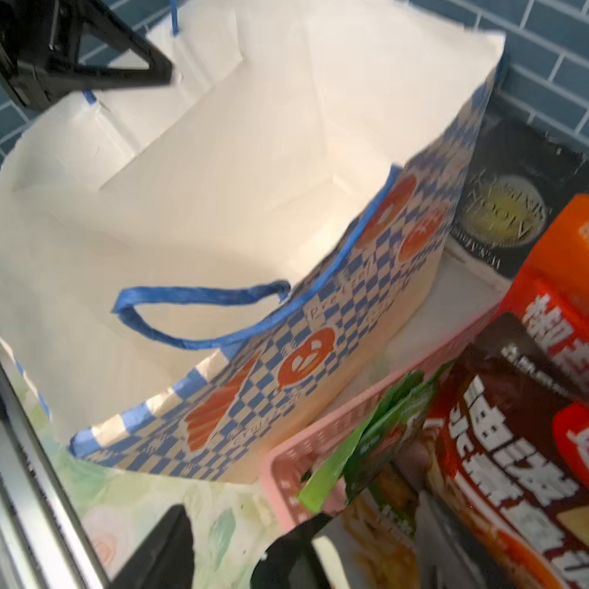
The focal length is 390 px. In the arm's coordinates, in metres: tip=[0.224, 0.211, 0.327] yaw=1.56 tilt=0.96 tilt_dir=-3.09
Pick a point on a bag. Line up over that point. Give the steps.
Bag: at (180, 192)
Going straight down, the gripper lands at: (325, 521)
Gap right in the image ≈ -0.107 m
Gap up in the image ≈ 0.218 m
Image right, in the arm's axes = (cos(yaw), sin(yaw)) = (cos(1.56), sin(1.56)) = (0.011, 1.000)
Image up, in the arm's axes = (-sin(yaw), cos(yaw)) = (-1.000, 0.011)
Move = gap right × image right + gap up × image up = -0.107 × (0.011, 1.000) + 0.218 × (-1.000, 0.011) = (-0.219, -0.105) m
Target = tip + move = (0.224, 0.211) + (-0.219, -0.105) = (0.005, 0.106) m
Distance to move = √((-0.219)² + (-0.105)²) = 0.243 m
Lined up before the move (within 0.02 m)? 0.243 ≥ 0.02, so no
